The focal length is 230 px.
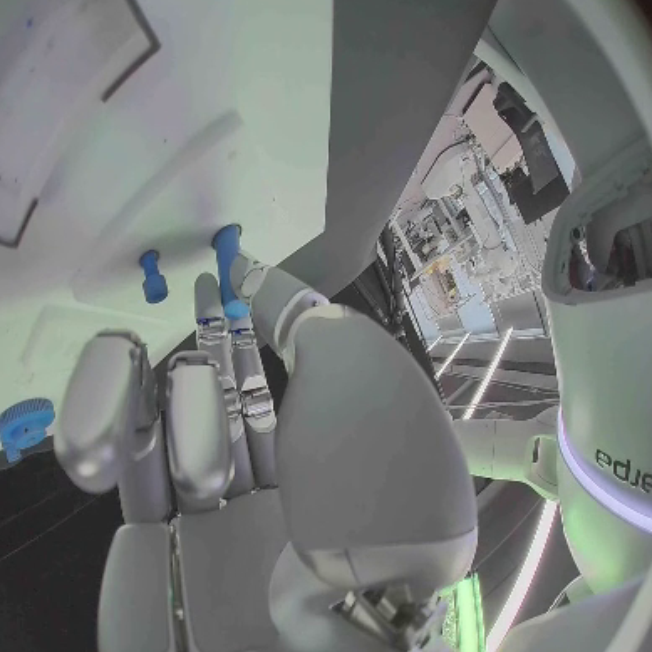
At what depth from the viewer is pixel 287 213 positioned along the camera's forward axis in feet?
0.56

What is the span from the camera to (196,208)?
102mm

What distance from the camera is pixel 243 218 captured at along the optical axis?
139 mm

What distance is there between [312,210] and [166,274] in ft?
0.42

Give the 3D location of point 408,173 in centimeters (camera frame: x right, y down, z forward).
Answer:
(10.8, -15.7, 26.2)

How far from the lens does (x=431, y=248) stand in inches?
129.50

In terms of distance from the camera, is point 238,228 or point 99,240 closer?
point 99,240

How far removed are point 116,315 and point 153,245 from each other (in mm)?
57

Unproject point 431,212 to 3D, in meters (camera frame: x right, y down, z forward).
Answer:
(1.670, -1.434, 3.238)

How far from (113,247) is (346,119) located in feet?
0.47

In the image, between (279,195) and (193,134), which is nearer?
(193,134)

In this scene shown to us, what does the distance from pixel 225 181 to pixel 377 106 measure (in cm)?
11.0

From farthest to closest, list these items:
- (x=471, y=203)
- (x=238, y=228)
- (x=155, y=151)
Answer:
(x=471, y=203)
(x=238, y=228)
(x=155, y=151)

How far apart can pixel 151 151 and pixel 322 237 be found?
214mm

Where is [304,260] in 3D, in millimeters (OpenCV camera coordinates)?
(-27, -68, 288)

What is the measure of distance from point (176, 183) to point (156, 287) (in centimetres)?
4.3

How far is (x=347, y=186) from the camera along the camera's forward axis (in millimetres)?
202

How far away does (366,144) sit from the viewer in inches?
6.36

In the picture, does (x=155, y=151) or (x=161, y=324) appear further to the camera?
(x=161, y=324)

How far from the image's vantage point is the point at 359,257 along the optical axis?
0.49m

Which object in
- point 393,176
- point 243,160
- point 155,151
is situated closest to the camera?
point 155,151

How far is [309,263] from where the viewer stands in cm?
31.4

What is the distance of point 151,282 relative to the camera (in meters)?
0.09
